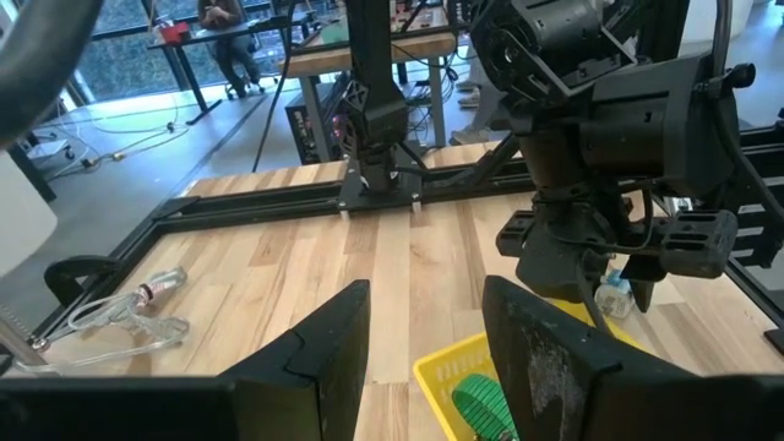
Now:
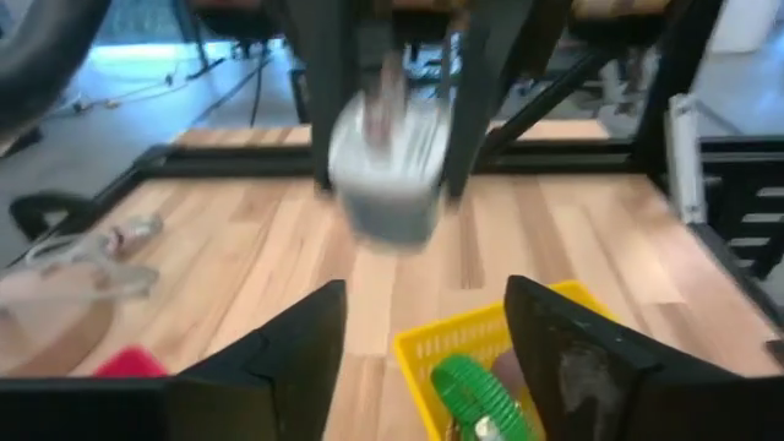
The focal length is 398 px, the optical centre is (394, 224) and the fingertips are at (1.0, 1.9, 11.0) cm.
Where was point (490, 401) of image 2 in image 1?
[506, 415]
